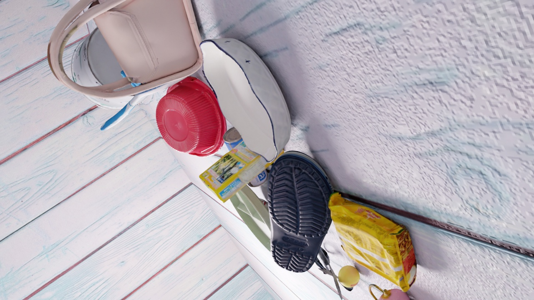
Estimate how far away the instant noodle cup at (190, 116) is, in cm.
85.6
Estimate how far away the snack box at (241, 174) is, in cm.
68.0
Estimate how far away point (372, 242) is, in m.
0.499
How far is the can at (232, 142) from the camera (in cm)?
80.5
